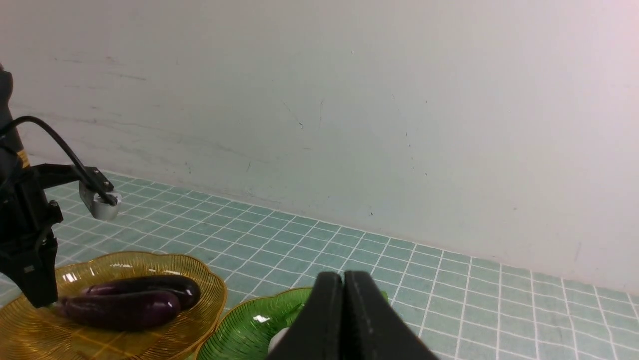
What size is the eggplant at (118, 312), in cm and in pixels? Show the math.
Actual size: about 14.3 cm
Endpoints: (62, 316), (180, 308)
Size in the image = sqrt((180 - 62)^2 + (316 - 308)^2) = 118 px
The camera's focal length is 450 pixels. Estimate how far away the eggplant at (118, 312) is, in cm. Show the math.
Depth = focal length * actual size / size in the image = 450 * 14.3 / 118 = 54.5 cm
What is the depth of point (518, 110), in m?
0.695
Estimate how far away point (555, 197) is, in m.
0.718
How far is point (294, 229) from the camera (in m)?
0.838
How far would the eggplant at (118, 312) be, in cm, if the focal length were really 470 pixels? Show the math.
Depth = focal length * actual size / size in the image = 470 * 14.3 / 118 = 57.0 cm
